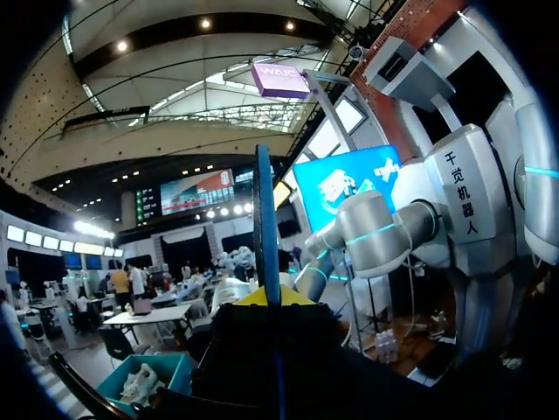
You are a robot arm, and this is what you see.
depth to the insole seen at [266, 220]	10 cm
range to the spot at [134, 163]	479 cm
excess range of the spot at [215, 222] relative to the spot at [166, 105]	193 cm
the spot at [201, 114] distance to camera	485 cm
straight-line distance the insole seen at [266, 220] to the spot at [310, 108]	542 cm
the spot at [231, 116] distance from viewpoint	521 cm
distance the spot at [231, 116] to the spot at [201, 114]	98 cm
